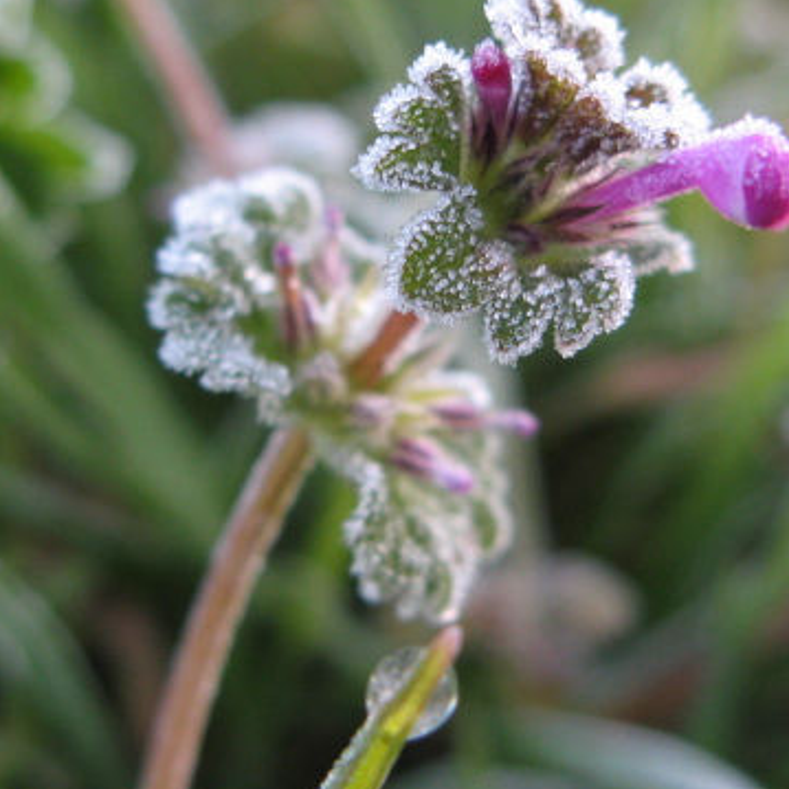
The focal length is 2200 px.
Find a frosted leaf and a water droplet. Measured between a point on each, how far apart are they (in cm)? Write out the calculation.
Frosted leaf: pixel (234, 280), depth ≈ 10.0 cm
Water droplet: pixel (394, 682), depth ≈ 9.4 cm
Difference in the image plane ≈ 1.9 cm
Depth difference = 10.0 - 9.4 = 0.6 cm
Straight-line distance = √(difference in the image plane² + depth difference²) = √(1.9² + 0.6²) = 2.0 cm
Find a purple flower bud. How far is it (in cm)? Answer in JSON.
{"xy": [721, 179], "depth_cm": 8.9}
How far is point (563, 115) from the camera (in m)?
0.089
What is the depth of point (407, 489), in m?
0.102
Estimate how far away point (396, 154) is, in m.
0.089
